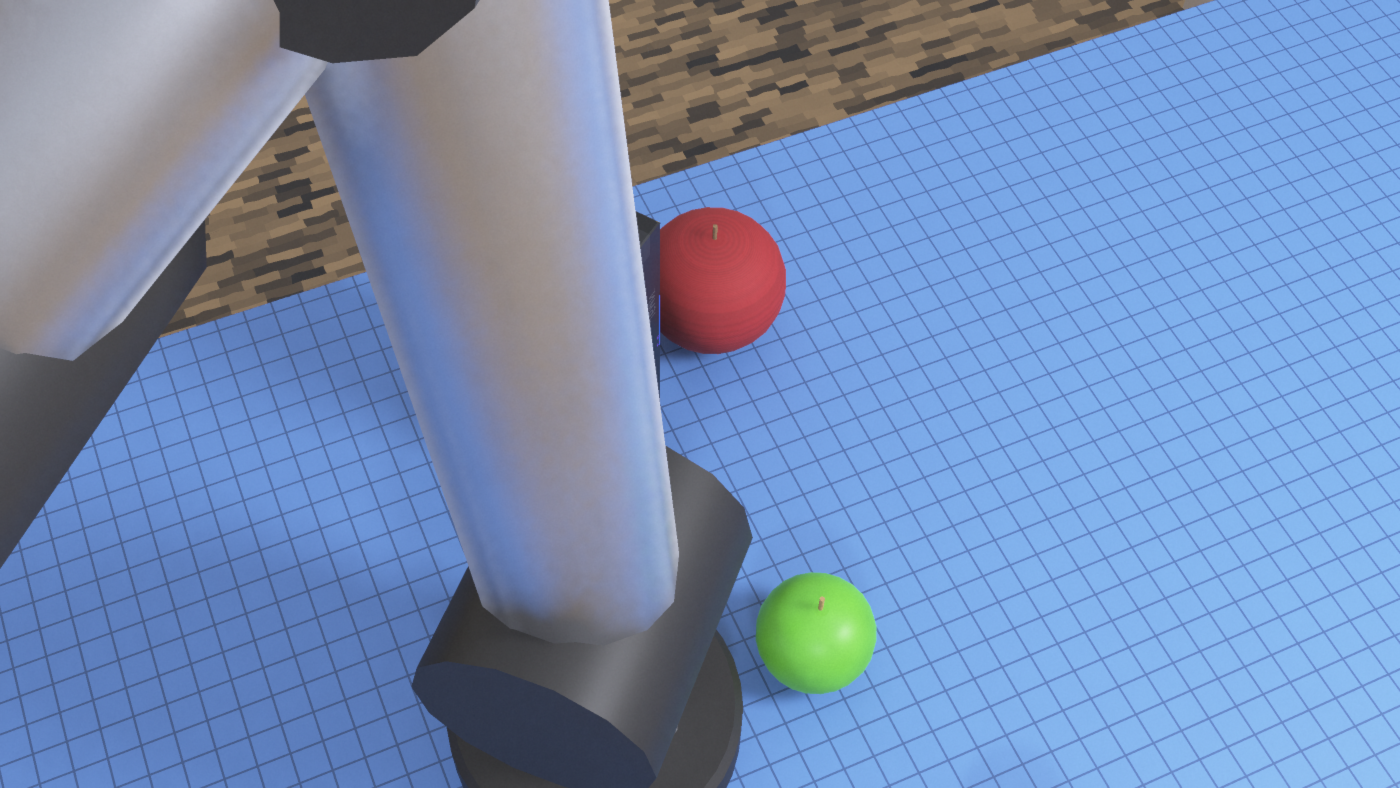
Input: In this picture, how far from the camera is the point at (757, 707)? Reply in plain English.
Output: Looks like 81.5 centimetres.
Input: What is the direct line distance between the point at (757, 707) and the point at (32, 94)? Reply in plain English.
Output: Somewhere around 54.1 centimetres.
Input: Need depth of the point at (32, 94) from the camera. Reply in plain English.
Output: Estimated at 35.4 centimetres.
